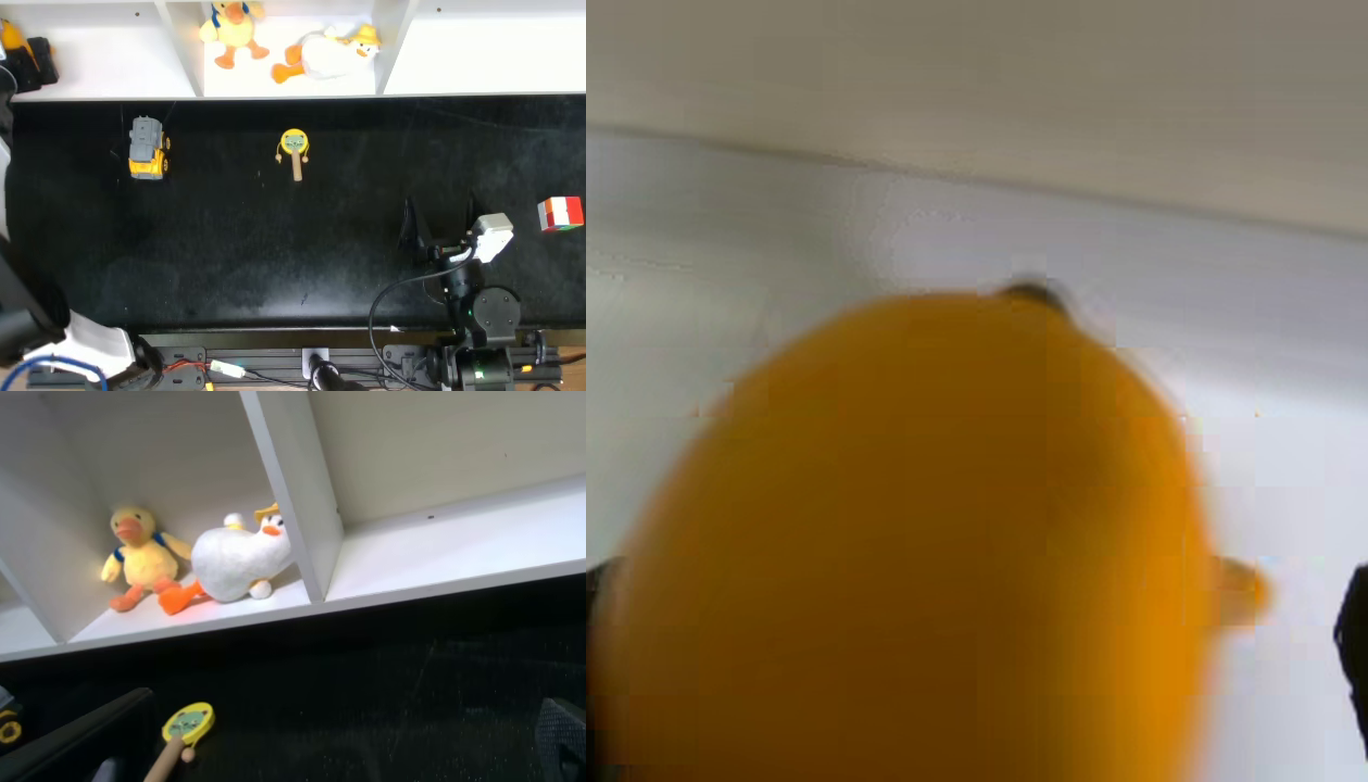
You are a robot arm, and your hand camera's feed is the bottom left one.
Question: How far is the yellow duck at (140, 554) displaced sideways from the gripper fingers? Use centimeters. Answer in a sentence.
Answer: The lateral move that lines the hand up with the yellow duck at (140, 554) is 24.4 centimeters left.

